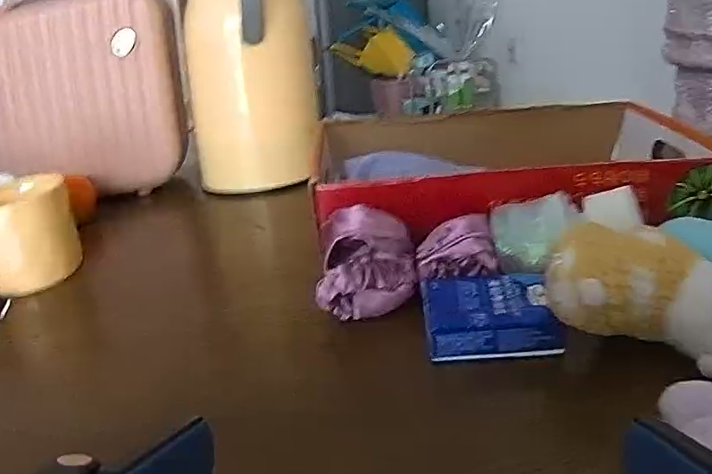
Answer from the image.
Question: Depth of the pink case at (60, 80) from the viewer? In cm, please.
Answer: 60.2 cm

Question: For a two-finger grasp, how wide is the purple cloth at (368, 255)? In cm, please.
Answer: 5.5 cm

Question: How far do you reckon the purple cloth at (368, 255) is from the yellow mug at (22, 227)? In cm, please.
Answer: 29.2 cm

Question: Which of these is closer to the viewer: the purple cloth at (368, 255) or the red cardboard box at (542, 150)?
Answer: the purple cloth

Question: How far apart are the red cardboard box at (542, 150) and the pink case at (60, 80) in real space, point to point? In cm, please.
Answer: 52.6 cm

